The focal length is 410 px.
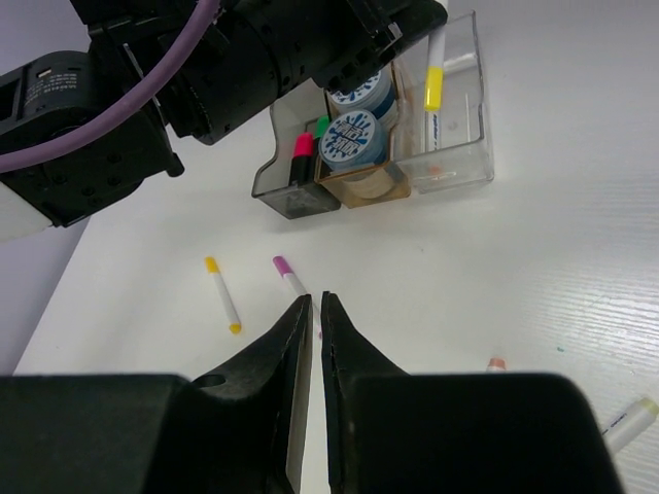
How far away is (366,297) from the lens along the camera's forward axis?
0.39 metres

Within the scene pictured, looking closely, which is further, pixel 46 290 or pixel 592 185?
pixel 46 290

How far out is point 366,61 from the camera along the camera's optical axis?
0.26m

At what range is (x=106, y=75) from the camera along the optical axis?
0.20 m

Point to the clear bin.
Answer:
(463, 171)

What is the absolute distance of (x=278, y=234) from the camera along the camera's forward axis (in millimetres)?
490

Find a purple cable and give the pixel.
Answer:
(51,143)

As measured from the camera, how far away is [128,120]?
18.8 centimetres

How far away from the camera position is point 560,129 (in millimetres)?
361

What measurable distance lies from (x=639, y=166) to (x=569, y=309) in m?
0.13

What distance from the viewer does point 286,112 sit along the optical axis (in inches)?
20.20

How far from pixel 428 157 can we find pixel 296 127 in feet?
0.77

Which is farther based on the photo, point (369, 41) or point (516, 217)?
point (516, 217)

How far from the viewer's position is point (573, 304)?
30.0 cm

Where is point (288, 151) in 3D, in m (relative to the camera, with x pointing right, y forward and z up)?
(-0.053, 0.507, 0.122)

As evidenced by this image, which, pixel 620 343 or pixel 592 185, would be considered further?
pixel 592 185

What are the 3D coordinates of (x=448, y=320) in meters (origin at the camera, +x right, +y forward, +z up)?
(0.099, 0.343, -0.059)

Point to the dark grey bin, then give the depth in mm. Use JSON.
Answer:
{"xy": [300, 200], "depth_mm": 440}

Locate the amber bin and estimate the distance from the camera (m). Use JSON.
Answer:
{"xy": [365, 190], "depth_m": 0.409}

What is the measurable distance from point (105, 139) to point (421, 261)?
0.28 meters

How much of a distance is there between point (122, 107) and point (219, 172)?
1.457 feet
